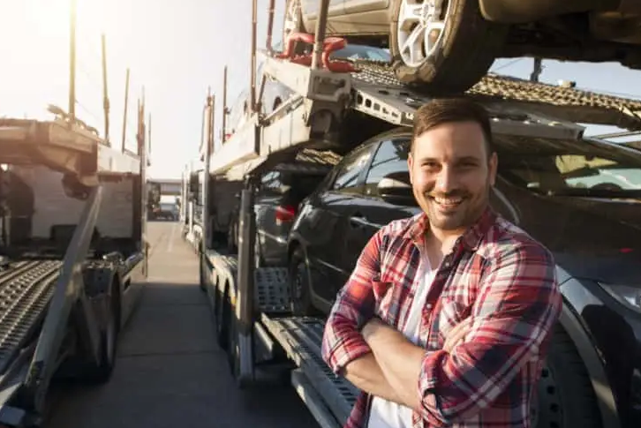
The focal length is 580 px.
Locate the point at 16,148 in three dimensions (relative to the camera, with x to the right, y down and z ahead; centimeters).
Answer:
(-194, -42, 356)

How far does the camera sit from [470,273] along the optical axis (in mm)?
1331

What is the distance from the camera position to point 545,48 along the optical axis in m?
3.35

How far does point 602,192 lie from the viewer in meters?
2.63

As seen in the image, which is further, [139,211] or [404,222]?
[139,211]

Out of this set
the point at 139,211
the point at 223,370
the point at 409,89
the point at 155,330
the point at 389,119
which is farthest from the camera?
the point at 139,211

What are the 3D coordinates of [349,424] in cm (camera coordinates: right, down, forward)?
(8, 58, 164)

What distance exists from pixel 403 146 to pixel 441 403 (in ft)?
7.17

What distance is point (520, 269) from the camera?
1.26 meters

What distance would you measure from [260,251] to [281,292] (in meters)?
1.44

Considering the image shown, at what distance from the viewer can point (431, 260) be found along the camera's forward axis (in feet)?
4.83

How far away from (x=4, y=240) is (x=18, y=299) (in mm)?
3534

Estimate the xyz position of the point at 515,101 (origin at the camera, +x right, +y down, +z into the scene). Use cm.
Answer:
(94, -55, 288)

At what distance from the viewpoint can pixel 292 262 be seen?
4.86 meters

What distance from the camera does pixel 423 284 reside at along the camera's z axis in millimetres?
1443

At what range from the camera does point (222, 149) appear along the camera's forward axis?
538 centimetres

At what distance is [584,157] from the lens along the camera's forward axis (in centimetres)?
289

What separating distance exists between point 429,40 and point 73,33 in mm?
7243

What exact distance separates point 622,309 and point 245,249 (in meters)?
2.94

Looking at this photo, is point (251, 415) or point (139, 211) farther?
point (139, 211)

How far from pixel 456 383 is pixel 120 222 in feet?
24.5

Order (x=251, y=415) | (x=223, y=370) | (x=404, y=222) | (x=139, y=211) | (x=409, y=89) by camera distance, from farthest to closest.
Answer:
(x=139, y=211), (x=223, y=370), (x=251, y=415), (x=409, y=89), (x=404, y=222)
